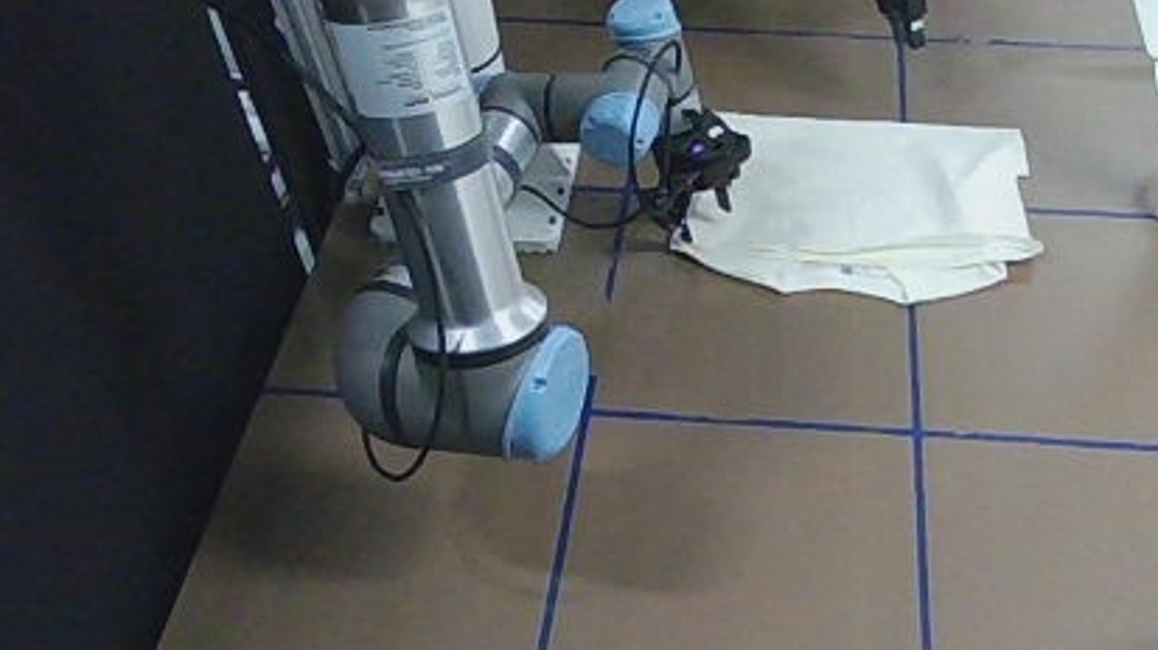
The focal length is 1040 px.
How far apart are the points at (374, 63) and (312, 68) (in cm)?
72.1
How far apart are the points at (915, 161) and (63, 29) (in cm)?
104.2
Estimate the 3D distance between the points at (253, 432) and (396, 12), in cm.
71.7
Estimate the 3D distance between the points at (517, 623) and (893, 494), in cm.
44.2
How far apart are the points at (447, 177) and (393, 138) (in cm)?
4.4
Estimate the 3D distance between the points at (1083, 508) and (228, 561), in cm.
94.9
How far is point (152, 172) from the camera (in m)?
1.06
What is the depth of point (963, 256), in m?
1.39
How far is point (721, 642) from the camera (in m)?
1.08
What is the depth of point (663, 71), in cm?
107.3
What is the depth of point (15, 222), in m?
0.88
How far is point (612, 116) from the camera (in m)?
1.06
